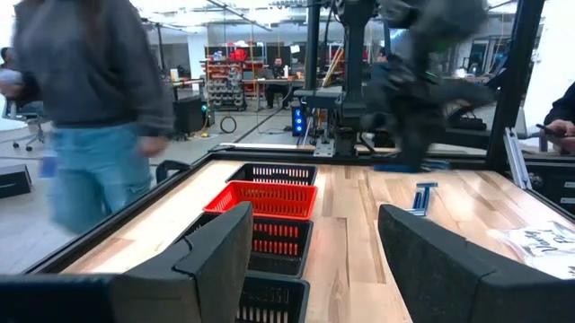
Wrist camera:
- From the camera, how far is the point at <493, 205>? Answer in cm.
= 56.2
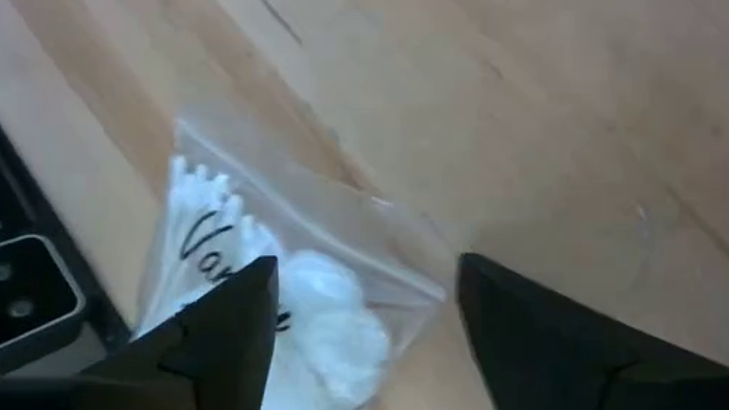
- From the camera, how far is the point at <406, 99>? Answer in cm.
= 11.0
